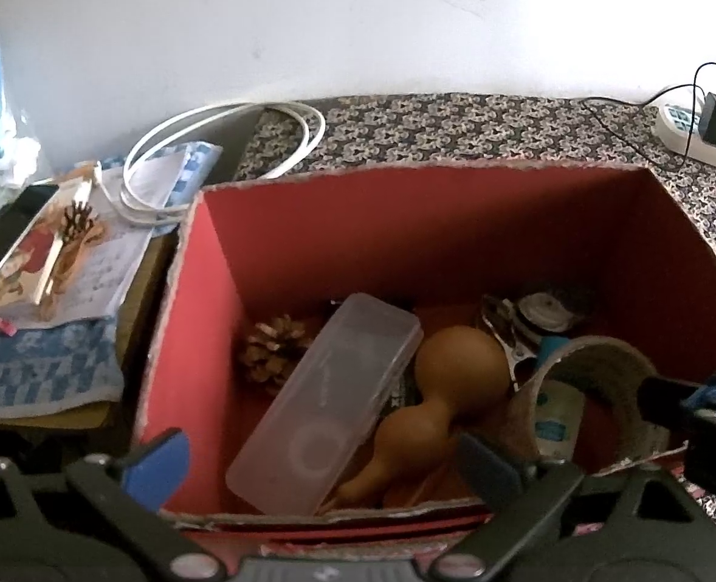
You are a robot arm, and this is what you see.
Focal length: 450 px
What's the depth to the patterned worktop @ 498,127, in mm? 517 millimeters.
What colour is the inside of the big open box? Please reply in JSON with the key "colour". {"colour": "red"}
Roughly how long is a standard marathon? A standard marathon is about 42.2 kilometres long.
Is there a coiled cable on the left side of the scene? Yes, a cable is looped up on the left side, near the wall.
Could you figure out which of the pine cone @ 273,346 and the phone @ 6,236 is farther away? The phone.
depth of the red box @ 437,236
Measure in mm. 282 millimeters.
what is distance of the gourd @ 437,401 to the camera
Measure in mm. 241 millimeters.
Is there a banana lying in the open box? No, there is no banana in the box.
